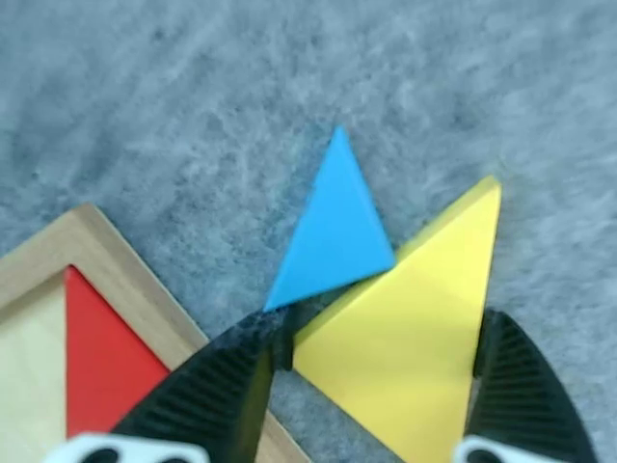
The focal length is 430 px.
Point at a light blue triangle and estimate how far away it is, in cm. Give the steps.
Pixel: (333, 227)
Edge pixels: (301, 217), (393, 254)
Apparent size = √((393 - 301)² + (254 - 217)²) = 99 px
Physical size ≈ 2.3 cm
Depth = focal length · physical size / apparent size = 430 · 2.3 / 99 = 10.0 cm
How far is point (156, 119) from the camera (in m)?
0.10
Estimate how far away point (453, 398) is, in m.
0.12
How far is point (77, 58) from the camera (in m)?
0.10
